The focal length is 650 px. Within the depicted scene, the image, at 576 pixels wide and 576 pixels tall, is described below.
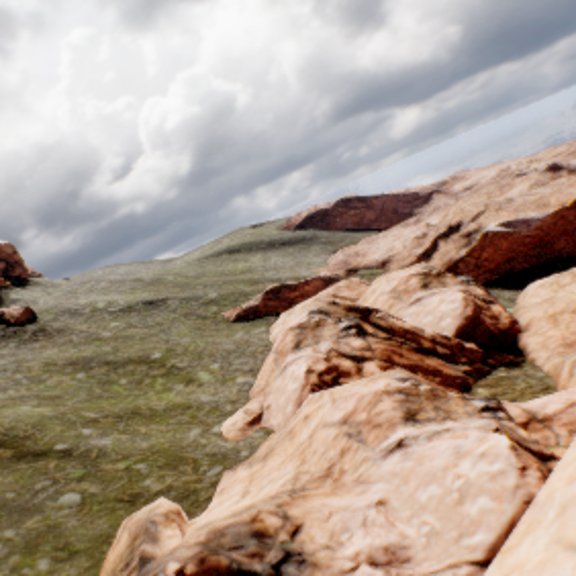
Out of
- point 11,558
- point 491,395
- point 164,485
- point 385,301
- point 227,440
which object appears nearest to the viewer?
point 11,558

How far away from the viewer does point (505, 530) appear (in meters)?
21.5

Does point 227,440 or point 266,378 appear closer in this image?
point 227,440

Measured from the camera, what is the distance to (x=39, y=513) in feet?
103

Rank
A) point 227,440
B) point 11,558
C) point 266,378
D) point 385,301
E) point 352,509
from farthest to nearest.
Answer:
point 385,301 > point 266,378 > point 227,440 > point 11,558 > point 352,509

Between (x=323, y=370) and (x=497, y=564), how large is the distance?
35178 millimetres

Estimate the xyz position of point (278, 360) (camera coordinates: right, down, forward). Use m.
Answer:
(-0.91, 5.31, 46.31)

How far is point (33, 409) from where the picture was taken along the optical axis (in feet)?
148

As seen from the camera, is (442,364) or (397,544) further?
(442,364)

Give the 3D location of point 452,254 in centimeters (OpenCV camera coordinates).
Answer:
(1727, -328, 7501)

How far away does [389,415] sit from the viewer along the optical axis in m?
28.7

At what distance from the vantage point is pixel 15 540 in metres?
29.0

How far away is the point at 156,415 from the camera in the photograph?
44.3 metres

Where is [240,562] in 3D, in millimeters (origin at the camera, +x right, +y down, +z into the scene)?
(-1817, 9977, 23003)

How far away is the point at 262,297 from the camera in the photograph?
7362 cm

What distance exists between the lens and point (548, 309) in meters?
54.2

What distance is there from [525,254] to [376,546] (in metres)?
57.9

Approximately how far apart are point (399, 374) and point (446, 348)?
623 inches

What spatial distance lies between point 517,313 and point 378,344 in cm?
1701

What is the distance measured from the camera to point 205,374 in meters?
53.2

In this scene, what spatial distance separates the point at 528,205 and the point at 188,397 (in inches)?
2081

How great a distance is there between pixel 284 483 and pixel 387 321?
20355 millimetres
